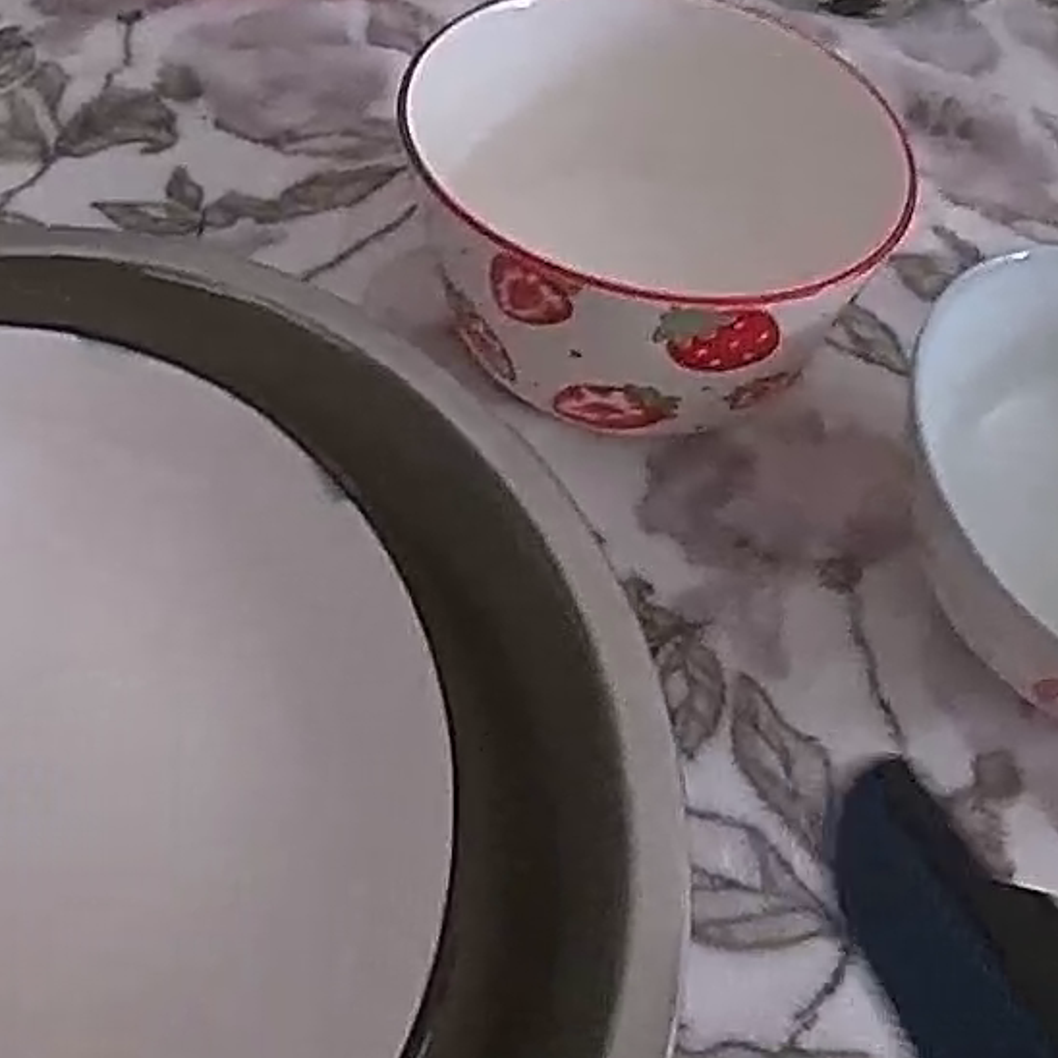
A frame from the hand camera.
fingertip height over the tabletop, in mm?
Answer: 84
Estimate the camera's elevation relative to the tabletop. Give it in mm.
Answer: 208
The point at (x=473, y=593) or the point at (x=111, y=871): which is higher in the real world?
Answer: point at (x=473, y=593)
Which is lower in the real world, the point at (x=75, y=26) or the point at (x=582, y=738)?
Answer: point at (x=75, y=26)
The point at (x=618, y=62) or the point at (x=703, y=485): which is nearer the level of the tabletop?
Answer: point at (x=703, y=485)
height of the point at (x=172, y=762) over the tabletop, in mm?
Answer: 34
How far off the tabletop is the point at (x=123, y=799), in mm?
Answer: 30
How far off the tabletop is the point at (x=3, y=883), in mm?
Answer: 25
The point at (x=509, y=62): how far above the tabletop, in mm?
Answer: 45
